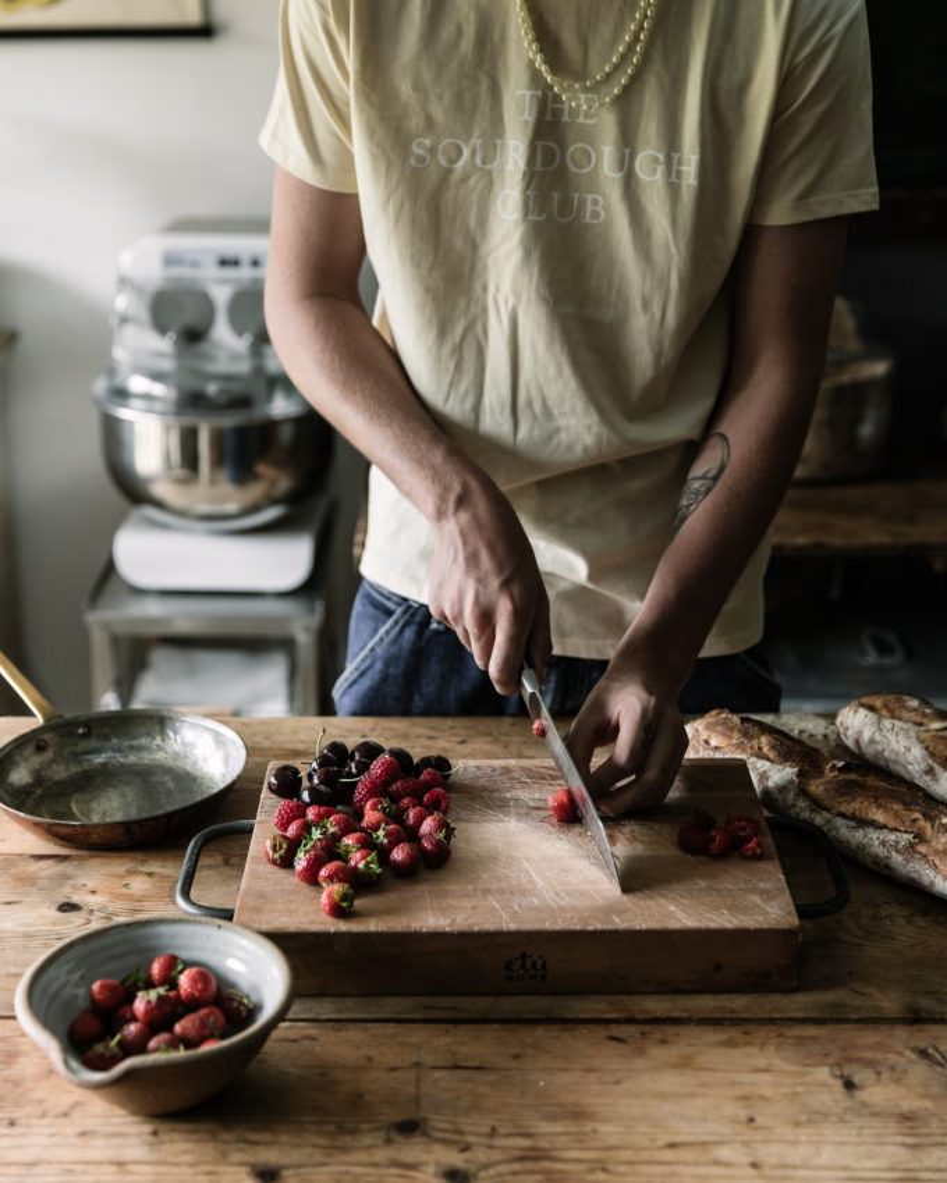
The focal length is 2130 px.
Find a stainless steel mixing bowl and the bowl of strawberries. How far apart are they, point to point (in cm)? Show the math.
Stainless steel mixing bowl: pixel (213, 448), depth: about 250.9 cm
Bowl of strawberries: pixel (155, 1009), depth: about 127.5 cm
Difference across the image: about 43.4 cm
Depth difference = 250.9 - 127.5 = 123.4 cm
Straight-line distance = sqrt(difference across the image^2 + depth difference^2) = sqrt(43.4^2 + 123.4^2) = 130.8 cm
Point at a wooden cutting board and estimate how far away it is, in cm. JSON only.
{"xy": [543, 902], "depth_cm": 140.1}
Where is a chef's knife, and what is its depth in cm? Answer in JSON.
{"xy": [567, 768], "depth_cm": 149.5}
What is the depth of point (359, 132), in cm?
164.9
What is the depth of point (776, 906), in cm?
140.2
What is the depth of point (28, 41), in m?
2.70
